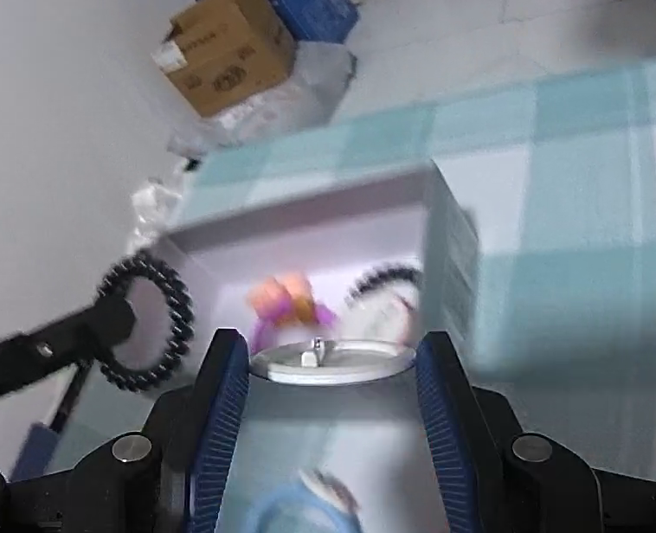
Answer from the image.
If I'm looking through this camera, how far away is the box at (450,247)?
8.8 inches
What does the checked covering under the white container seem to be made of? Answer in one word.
Fabric
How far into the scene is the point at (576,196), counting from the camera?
9.7 inches
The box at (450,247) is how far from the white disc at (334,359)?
4.4 inches
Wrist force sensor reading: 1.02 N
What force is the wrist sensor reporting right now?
The wrist sensor is reporting a force of 1.02 N.
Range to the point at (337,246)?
11.3 inches
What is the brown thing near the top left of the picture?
A cardboard box
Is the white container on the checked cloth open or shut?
It is open at the top.
